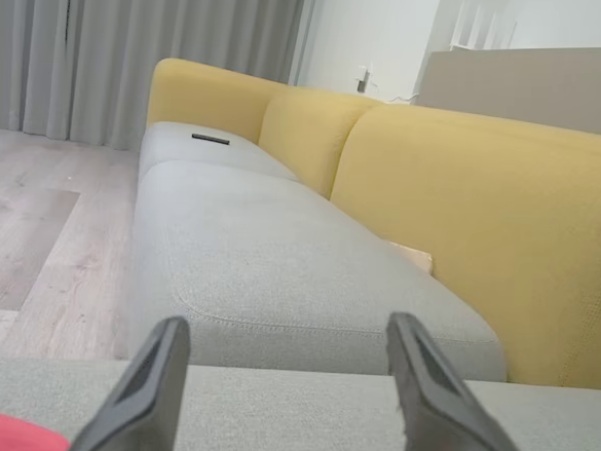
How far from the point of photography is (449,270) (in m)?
1.065

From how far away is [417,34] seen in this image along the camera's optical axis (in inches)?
80.70

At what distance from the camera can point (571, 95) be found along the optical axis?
1276 mm

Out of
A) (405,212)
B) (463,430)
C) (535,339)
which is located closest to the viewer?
(463,430)

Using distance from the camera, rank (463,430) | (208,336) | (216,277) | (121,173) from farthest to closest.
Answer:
(121,173) > (216,277) > (208,336) > (463,430)

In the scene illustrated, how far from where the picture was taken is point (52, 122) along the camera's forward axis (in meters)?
3.440

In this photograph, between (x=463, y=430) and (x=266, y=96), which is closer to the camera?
(x=463, y=430)

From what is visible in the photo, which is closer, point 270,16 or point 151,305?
point 151,305

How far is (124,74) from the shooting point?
11.540ft

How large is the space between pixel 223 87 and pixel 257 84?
19.0 cm

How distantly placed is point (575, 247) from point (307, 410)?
22.86 inches

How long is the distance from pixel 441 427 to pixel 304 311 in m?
0.618

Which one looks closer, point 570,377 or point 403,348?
point 403,348

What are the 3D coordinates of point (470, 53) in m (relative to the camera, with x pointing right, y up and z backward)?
(0.553, 0.557, -1.726)

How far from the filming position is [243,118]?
2.900m

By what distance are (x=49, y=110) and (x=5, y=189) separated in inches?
61.40

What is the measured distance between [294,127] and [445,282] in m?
1.358

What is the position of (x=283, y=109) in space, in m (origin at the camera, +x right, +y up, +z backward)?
(-0.085, 0.553, -2.501)

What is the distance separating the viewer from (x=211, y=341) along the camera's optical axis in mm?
624

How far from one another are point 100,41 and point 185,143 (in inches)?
78.45

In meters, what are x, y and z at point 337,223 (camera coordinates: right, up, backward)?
(0.087, 0.003, -1.197)

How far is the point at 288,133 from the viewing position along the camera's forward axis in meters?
2.340

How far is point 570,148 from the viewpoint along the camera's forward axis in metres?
0.888
